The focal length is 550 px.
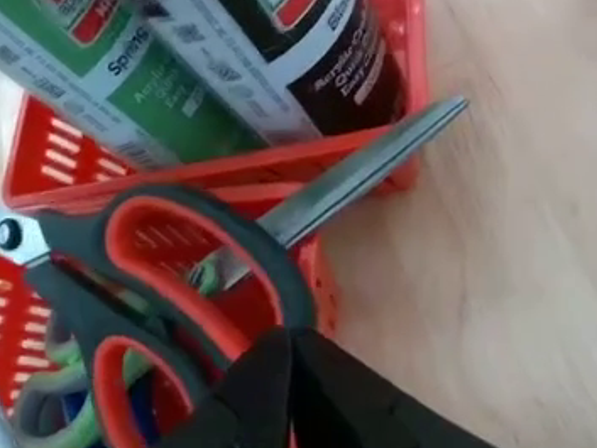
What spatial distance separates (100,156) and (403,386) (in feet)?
0.490

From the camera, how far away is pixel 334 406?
0.238 feet

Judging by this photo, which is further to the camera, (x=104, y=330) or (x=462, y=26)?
(x=462, y=26)

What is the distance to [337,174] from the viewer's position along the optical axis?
12.8cm

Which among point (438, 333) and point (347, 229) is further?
point (347, 229)

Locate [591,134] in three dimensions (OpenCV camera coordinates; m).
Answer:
(0.084, -0.026, 0.171)

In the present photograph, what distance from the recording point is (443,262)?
17.5 centimetres

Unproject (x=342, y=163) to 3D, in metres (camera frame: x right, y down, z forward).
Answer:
(0.010, -0.014, 0.129)

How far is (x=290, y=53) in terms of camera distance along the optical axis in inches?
4.94

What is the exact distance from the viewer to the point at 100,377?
0.127 meters

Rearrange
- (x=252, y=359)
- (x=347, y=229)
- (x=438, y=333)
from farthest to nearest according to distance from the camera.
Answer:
1. (x=347, y=229)
2. (x=438, y=333)
3. (x=252, y=359)

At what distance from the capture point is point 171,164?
177 millimetres

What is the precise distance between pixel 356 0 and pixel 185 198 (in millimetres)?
62

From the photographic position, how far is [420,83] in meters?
0.135

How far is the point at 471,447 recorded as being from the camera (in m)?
0.062

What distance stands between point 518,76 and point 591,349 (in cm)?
8.8

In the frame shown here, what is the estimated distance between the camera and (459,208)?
17.9 cm

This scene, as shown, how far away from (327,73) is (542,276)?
8.4 cm

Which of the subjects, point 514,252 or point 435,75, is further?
point 435,75

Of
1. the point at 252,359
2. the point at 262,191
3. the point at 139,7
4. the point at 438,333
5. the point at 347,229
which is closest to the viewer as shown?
the point at 252,359

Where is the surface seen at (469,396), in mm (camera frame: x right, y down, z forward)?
(48, 49, 158)

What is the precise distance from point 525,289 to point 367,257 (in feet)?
0.157

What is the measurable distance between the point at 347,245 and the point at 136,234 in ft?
0.259
